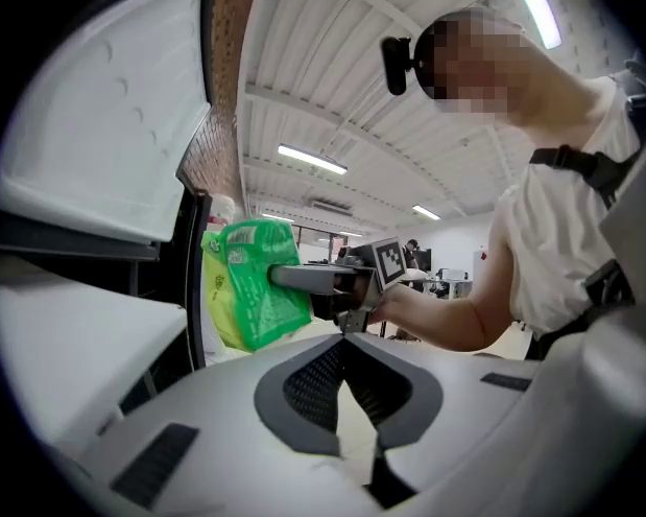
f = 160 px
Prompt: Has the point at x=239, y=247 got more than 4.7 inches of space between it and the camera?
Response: Yes.

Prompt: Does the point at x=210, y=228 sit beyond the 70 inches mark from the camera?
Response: No.

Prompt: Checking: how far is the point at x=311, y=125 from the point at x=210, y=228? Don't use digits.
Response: Seventy-three inches.

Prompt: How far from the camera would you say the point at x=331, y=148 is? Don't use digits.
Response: Eighty-four inches.

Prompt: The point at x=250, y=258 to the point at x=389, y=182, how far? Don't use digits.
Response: One hundred twenty-eight inches.

